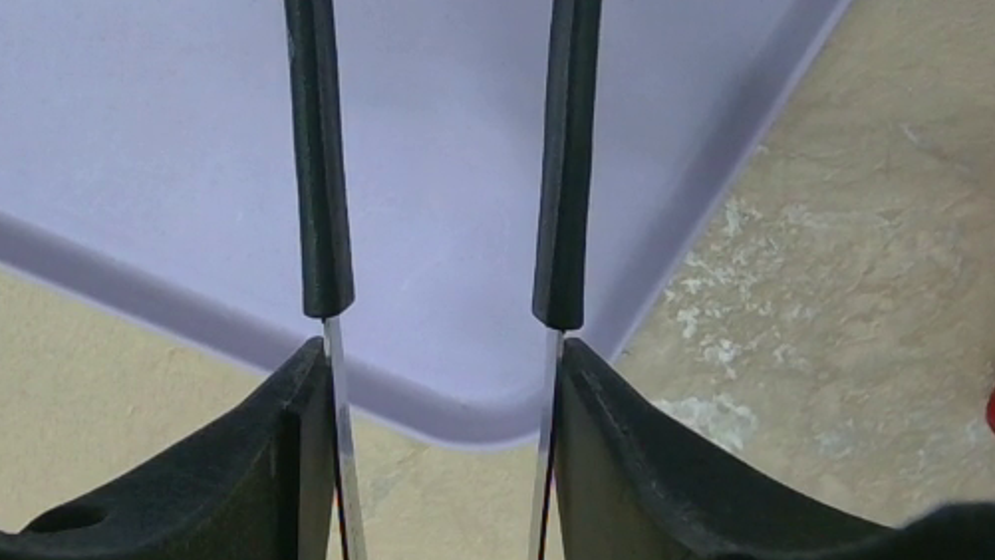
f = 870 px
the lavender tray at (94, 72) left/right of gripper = Left.
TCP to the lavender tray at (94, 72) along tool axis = 8.3 cm.
